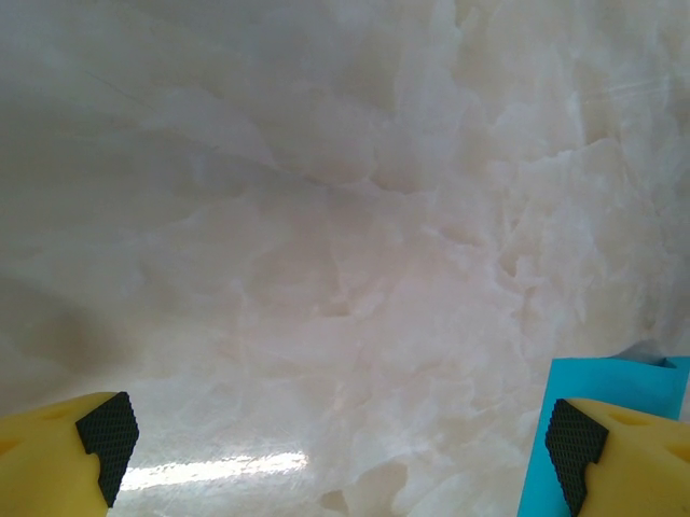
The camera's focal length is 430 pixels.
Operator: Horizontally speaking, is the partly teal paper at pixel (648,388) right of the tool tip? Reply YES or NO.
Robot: YES
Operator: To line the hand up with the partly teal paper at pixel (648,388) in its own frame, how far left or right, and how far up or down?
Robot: 209 mm right, then 130 mm down.
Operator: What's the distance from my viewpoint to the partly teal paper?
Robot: Approximately 285 mm.
